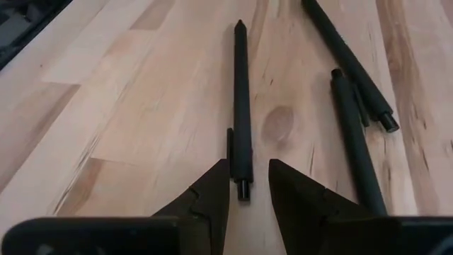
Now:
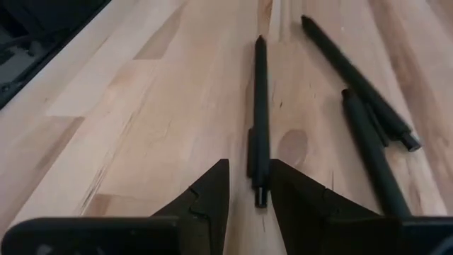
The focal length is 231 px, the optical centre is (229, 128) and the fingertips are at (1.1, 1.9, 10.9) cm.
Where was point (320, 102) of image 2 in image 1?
[310, 79]
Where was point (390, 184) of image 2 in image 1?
[368, 171]
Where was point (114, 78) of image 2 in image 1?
[110, 47]
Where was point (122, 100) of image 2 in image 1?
[118, 69]
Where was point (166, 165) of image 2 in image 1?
[157, 134]
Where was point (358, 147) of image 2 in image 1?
[341, 126]
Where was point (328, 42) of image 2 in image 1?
[325, 22]
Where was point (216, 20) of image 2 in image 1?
out of view
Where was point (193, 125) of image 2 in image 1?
[184, 97]
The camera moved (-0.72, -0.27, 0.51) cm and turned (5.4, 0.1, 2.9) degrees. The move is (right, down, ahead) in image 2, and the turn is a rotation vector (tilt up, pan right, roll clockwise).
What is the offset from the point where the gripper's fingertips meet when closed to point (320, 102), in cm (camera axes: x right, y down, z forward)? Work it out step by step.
In image 1: (310, 79)
Lens distortion: small
Corrected for the turn = (310, 79) rotated by (-5.4, -0.1, -2.9) degrees = (306, 97)
Disparity in x = 306 − 320 = -14 px
Pixels from centre = 306 − 229 = 77 px
Depth = (focal length × move right − pixels from centre × move ahead) ÷ disparity = (231 × (-0.72) − 77 × 0.51) ÷ (-14) = (-166.32 − 39.27) ÷ (-14) = -205.59 ÷ (-14) = 14.7 cm
Right of the camera = (x − centre x) × depth ÷ focal length = (320 − 229) × 14.7 ÷ 231 = 5.8 cm
Down from the camera = (y − centre y) × depth ÷ focal length = (102 − 128) × 14.7 ÷ 231 = -1.7 cm
From the fingertips = (right, down, depth) − fingertips = (5.8, -1.7, 14.7) − (1.1, 1.9, 10.9) = (4.7, -3.6, 3.8) cm
If I closed now, would that point be between the fingertips? no
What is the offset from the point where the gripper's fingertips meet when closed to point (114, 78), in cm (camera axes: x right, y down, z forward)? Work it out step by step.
In image 1: (110, 47)
Lens distortion: small
Corrected for the turn = (110, 47) rotated by (-5.4, -0.1, -2.9) degrees = (109, 77)
Disparity in x = 109 − 114 = -5 px, too small to triangulate
Depth by eye ≈ 20.1 cm
Right of the camera ≈ -10.2 cm
Down from the camera ≈ -4.3 cm
From the fingertips = (right, down, depth) − fingertips = (-10.2, -4.3, 20.1) − (1.1, 1.9, 10.9) = (-11.3, -6.2, 9.2) cm
If I closed now, would that point be between the fingertips? no
